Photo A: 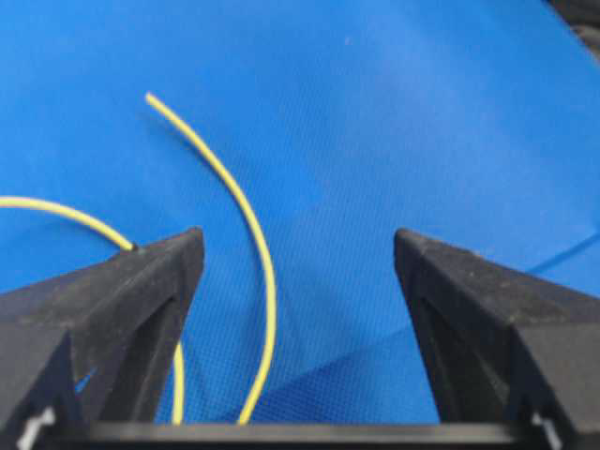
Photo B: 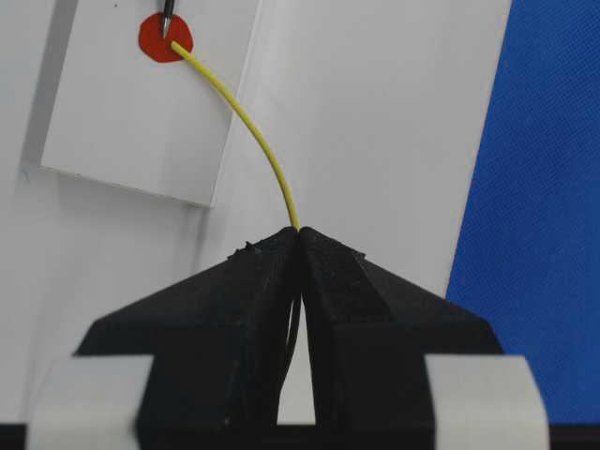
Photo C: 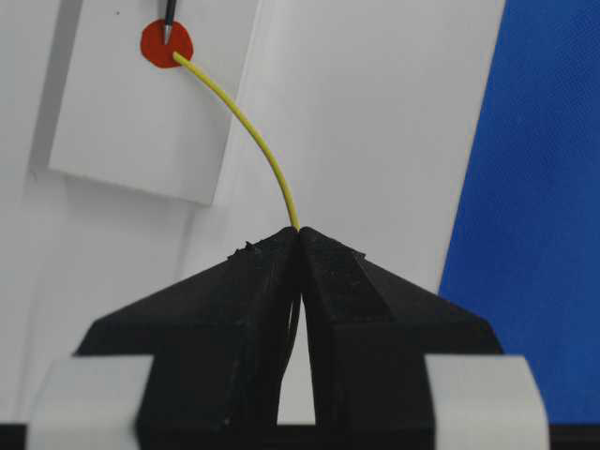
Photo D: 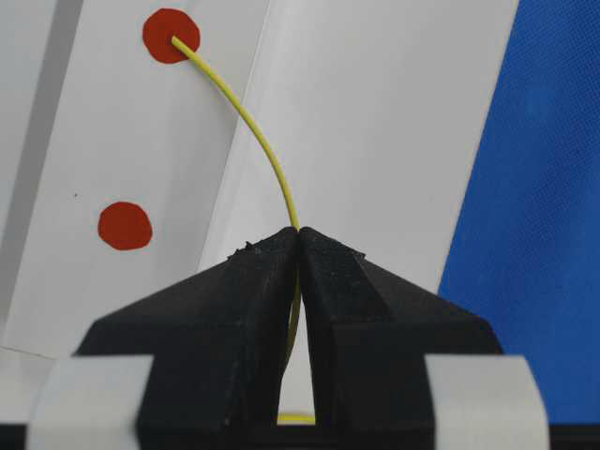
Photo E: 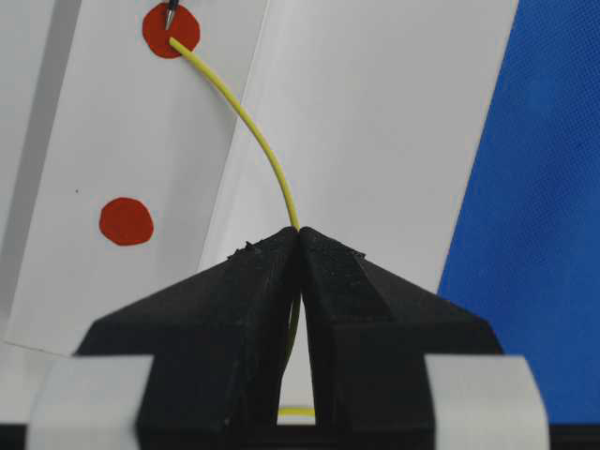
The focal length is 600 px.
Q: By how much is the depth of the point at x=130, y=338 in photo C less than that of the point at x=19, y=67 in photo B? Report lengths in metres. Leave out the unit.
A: 0.130
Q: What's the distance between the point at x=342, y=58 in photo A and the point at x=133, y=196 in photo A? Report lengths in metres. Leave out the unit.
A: 0.097
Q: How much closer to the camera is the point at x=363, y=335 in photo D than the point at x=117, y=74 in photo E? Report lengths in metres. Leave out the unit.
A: 0.109
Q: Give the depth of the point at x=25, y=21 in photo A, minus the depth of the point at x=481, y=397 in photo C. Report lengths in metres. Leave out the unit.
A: 0.164
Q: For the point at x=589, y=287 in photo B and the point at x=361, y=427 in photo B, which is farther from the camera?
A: point at x=589, y=287 in photo B
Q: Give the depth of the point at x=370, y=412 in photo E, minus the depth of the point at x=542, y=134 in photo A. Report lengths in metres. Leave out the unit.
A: -0.159
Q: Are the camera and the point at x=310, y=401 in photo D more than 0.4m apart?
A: no
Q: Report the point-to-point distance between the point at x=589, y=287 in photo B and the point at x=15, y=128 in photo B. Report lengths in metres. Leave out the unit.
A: 0.218
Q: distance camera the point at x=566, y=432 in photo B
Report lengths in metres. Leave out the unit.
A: 0.066
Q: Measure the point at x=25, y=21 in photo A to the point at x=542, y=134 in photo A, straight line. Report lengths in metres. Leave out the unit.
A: 0.201
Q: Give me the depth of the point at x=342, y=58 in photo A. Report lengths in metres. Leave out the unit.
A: 0.231
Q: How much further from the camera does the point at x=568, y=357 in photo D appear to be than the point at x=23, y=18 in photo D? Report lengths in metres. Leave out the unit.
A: 0.041
